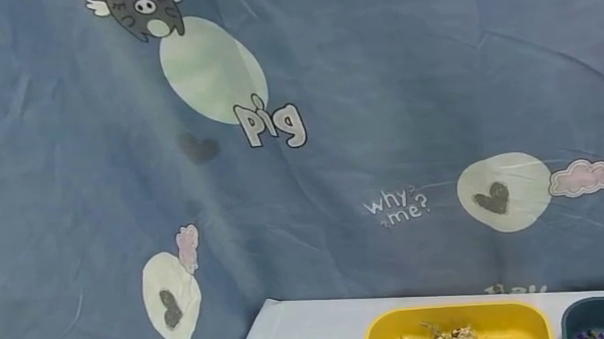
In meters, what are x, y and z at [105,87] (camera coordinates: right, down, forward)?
(-0.214, -0.098, 0.639)

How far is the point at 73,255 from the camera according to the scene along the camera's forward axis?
476mm

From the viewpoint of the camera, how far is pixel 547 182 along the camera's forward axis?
0.575 m

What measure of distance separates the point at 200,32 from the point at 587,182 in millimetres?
499

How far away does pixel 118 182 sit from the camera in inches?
23.32

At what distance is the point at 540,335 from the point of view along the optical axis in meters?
0.583

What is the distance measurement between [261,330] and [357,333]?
0.161 meters

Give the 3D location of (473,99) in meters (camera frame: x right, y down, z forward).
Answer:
(0.193, -0.089, 0.544)

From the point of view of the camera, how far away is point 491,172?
0.567m

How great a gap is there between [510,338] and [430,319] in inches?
4.48

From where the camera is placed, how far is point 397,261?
28.04 inches

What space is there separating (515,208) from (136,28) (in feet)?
1.649

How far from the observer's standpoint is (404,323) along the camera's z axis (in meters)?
0.640

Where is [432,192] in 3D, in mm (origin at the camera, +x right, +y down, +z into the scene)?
(170, 32, 628)

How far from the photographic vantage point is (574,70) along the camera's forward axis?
1.658ft

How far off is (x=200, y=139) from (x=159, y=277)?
0.707ft

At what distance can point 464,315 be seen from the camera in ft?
2.049
